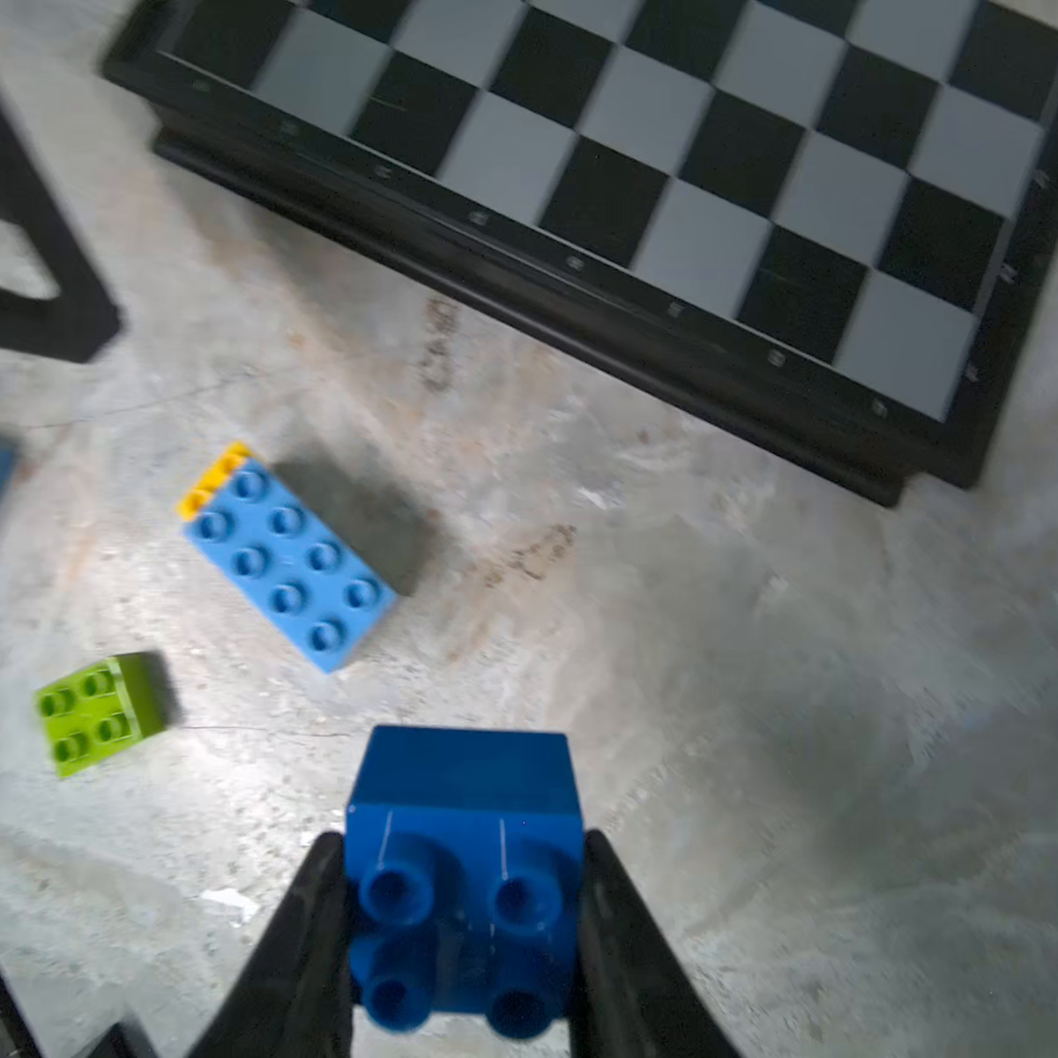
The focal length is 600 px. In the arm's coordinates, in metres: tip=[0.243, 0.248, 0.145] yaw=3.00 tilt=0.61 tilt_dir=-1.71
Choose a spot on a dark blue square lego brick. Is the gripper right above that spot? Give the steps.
Dark blue square lego brick: at (462, 857)
Going straight down, the gripper lands at: (455, 861)
Gap right in the picture: about 0.001 m
Gap up in the picture: about 0.009 m
Picture right, in the arm's axes = (cos(yaw), sin(yaw)) = (cos(3.00), sin(3.00)) = (-0.990, 0.141)
Picture up, in the arm's axes = (-sin(yaw), cos(yaw)) = (-0.141, -0.990)
Move = gap right * picture right + gap up * picture up = 0.001 * (-0.990, 0.141) + 0.009 * (-0.141, -0.990) = (-0.002, -0.009) m
Target = tip + move = (0.243, 0.248) + (-0.002, -0.009) = (0.241, 0.239) m
Length of the move = sqrt((-0.002)^2 + (-0.009)^2) = 0.009 m
Lined up (within 0.02 m)? 0.009 < 0.02, so yes
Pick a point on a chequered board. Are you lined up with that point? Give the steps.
Chequered board: at (785, 156)
Going straight down, the gripper lands at: (455, 861)
Gap right in the picture: about 0.121 m
Gap up in the picture: about 0.195 m
Picture right, in the arm's axes = (cos(yaw), sin(yaw)) = (cos(3.00), sin(3.00)) = (-0.990, 0.141)
Picture up, in the arm's axes = (-sin(yaw), cos(yaw)) = (-0.141, -0.990)
Move = gap right * picture right + gap up * picture up = 0.121 * (-0.990, 0.141) + 0.195 * (-0.141, -0.990) = (-0.147, -0.176) m
Target = tip + move = (0.243, 0.248) + (-0.147, -0.176) = (0.096, 0.072) m
Length of the move = sqrt((-0.147)^2 + (-0.176)^2) = 0.229 m
Lined up (within 0.02 m)? 0.229 >= 0.02, so no
